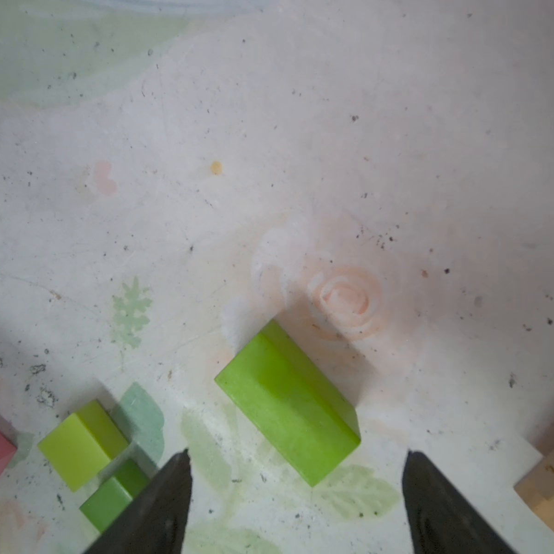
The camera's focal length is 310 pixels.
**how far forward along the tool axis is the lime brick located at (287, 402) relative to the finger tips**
About 0.033 meters along the axis.

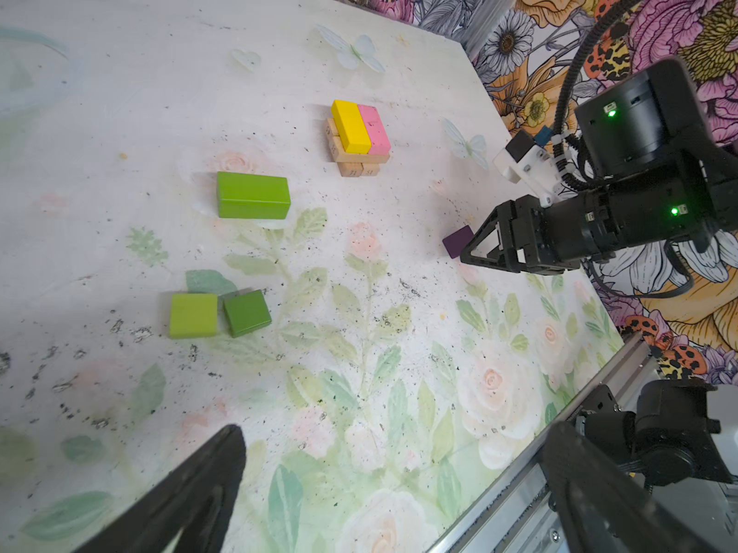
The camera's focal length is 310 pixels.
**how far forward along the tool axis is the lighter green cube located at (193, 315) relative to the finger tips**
About 0.138 meters along the axis.

